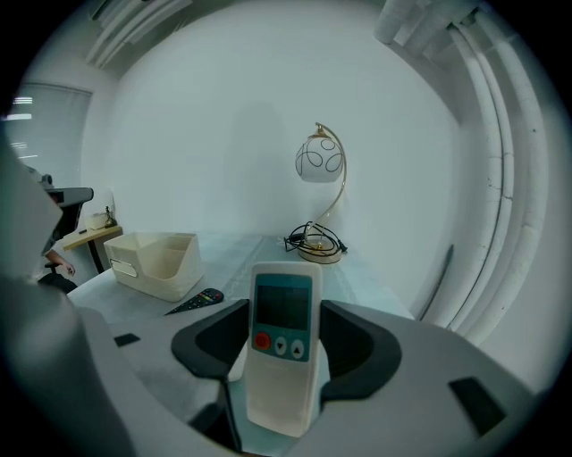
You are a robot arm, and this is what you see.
Prompt: Between the white remote located at 281,344 and the spot at 273,113, which is nearer the lens?
Response: The closer one is the white remote located at 281,344.

Prompt: Guess how far the spot at 235,266 is from the lens. (in cm)
Response: Roughly 35.2 centimeters.

Prompt: Quick one: the spot at 187,153 or the spot at 276,107, which is farther out from the camera?
Response: The more distant is the spot at 187,153.

